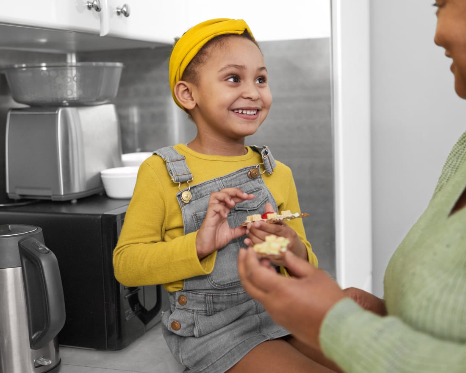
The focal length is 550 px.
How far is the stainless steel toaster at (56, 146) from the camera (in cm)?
137.2
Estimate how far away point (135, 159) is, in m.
1.649
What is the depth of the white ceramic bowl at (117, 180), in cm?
138.8
